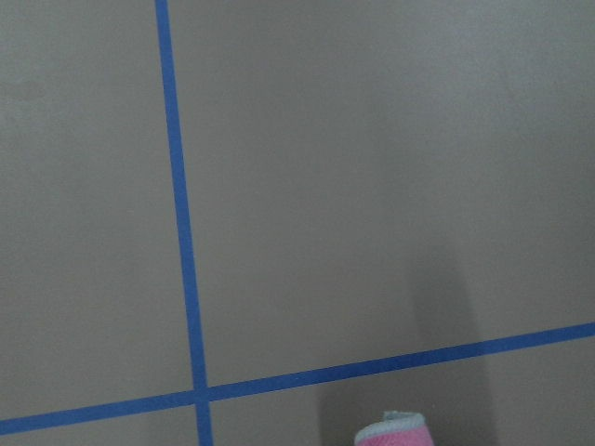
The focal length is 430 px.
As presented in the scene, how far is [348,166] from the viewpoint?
346 mm

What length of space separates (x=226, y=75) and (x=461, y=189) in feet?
0.695

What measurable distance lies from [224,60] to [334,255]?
18.4cm

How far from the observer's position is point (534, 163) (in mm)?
353

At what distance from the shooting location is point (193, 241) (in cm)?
33.2

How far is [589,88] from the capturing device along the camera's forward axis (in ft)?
1.201

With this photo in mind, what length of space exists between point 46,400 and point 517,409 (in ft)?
1.130

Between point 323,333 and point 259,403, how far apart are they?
69 mm

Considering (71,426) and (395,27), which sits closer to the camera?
(71,426)

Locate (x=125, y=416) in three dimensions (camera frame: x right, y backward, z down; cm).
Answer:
(-12.4, -31.0, 13.7)

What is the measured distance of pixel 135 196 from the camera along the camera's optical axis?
0.335m

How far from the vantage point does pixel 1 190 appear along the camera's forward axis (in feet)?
1.089

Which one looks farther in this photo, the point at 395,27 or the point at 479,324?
the point at 395,27

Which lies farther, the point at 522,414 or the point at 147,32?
the point at 147,32

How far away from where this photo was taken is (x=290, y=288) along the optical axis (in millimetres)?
329

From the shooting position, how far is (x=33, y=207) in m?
0.331

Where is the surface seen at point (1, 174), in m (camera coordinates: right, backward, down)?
(-0.230, -0.334, -0.040)

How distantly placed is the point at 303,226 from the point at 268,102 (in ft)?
0.347

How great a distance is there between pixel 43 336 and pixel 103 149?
0.485 feet

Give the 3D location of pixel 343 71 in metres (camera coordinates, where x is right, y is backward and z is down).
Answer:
(0.038, -0.359, -0.128)

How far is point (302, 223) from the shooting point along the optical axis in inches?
13.28
